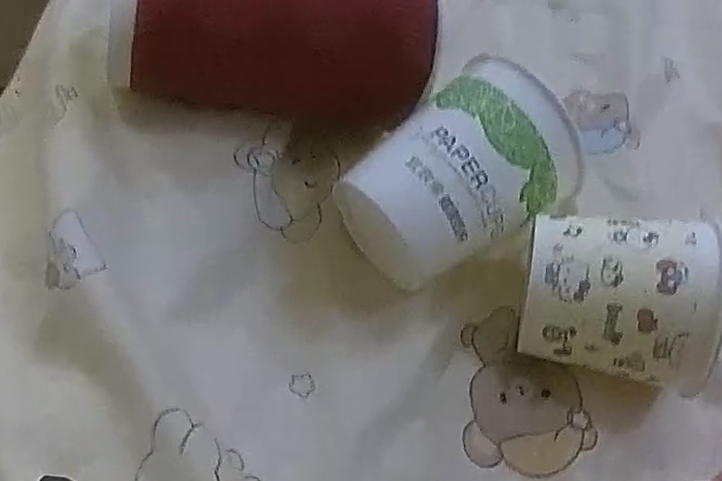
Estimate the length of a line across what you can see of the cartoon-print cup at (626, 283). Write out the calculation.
True size ≈ 5.7 cm
Edges: (616, 378), (634, 219)
Size in the image = √((634 - 616)² + (378 - 219)²) = 160 px
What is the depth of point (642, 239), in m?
0.224
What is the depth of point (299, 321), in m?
0.255
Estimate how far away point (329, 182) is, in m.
0.288
